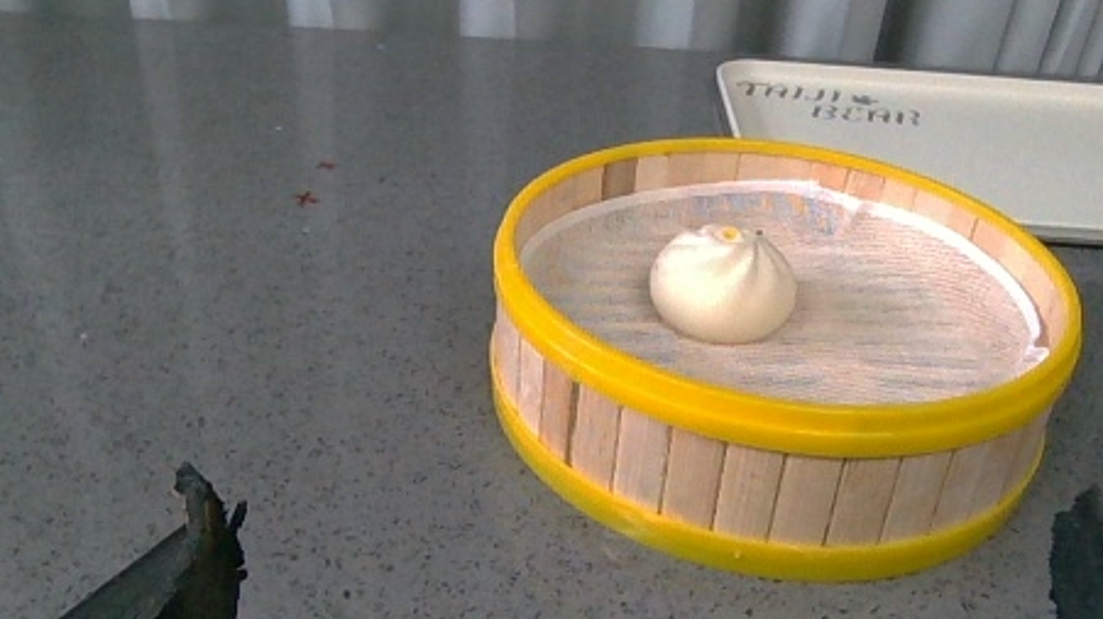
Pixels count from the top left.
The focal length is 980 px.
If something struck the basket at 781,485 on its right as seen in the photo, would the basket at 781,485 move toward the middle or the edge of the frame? The middle.
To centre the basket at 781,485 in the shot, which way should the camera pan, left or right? Right.
